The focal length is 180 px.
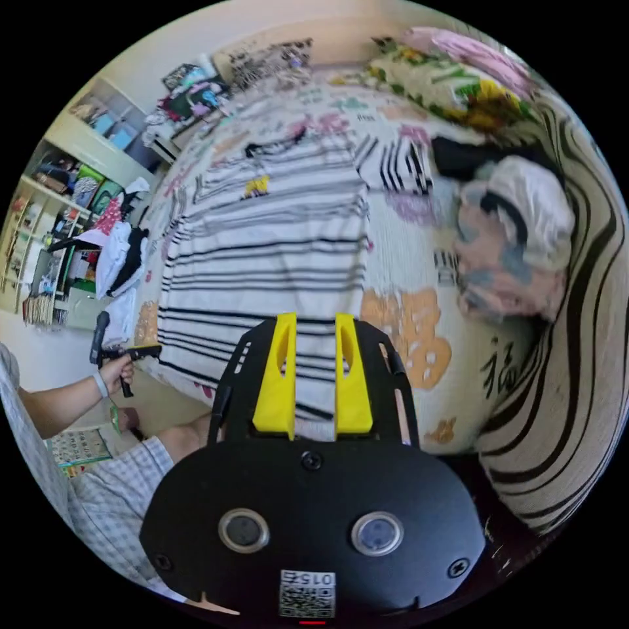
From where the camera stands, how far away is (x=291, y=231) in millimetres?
323

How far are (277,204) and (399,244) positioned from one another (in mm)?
260

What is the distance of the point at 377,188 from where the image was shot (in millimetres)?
304

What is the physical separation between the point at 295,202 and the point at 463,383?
454 millimetres

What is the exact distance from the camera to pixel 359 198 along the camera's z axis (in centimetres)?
30.8

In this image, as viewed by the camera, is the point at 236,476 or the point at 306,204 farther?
the point at 306,204

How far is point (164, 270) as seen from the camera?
410mm

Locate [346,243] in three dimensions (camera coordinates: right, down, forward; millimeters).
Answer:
(55, -130, 299)

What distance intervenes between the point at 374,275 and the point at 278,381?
0.256 meters

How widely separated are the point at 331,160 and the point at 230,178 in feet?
0.982

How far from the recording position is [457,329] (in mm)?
243

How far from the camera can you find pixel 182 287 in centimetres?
37.1

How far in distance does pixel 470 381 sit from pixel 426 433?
0.110 m

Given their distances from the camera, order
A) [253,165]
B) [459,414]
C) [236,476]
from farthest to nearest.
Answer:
1. [253,165]
2. [459,414]
3. [236,476]

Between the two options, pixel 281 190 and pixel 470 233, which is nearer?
pixel 470 233

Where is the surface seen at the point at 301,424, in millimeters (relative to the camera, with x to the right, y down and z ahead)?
(-23, 175, 277)

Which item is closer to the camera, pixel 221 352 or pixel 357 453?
pixel 357 453

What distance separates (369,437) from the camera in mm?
57

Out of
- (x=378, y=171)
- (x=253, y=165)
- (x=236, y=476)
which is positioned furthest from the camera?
(x=253, y=165)

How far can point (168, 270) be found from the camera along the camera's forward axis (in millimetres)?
402

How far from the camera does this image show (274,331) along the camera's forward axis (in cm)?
9.9

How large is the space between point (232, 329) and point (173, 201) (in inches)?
26.20

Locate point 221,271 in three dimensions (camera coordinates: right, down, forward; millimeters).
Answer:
(-193, -99, 347)
